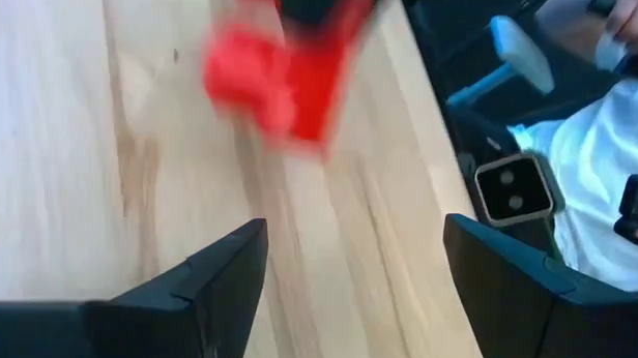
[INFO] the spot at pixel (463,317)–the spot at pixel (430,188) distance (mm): 80
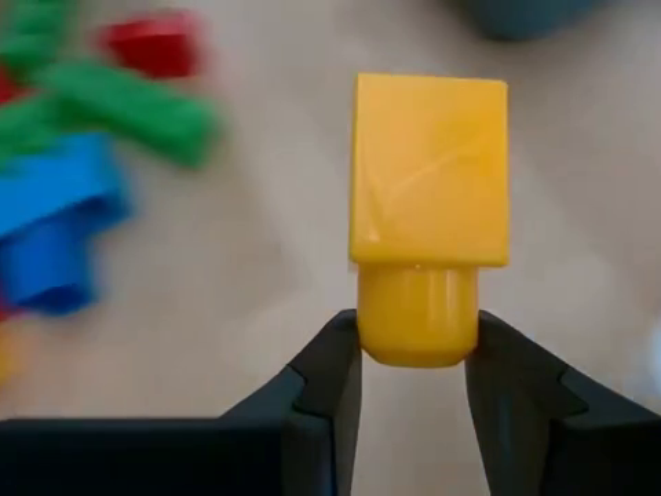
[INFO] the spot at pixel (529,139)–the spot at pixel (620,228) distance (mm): 73
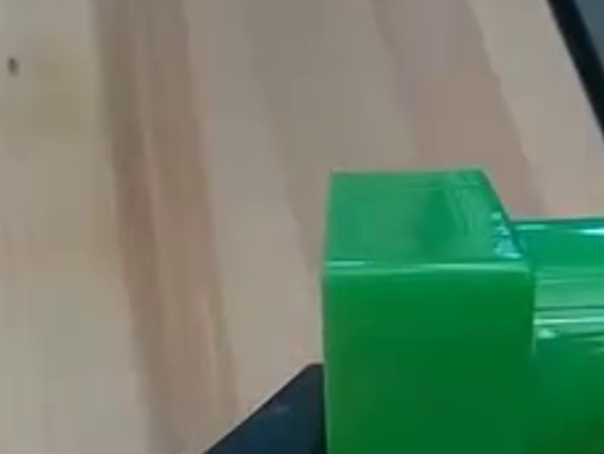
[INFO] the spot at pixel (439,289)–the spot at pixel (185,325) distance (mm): 132
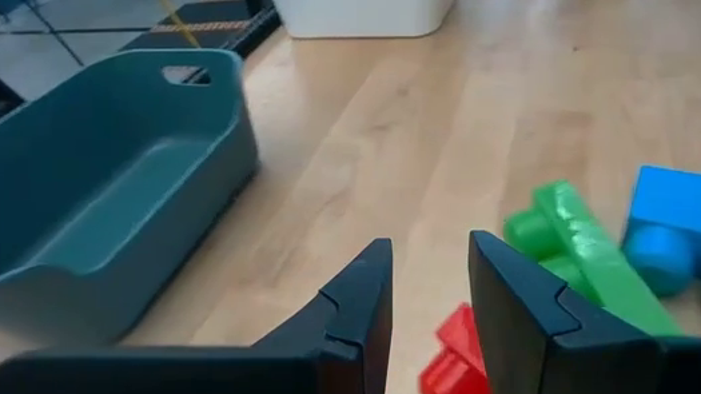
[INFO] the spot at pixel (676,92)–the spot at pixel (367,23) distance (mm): 279
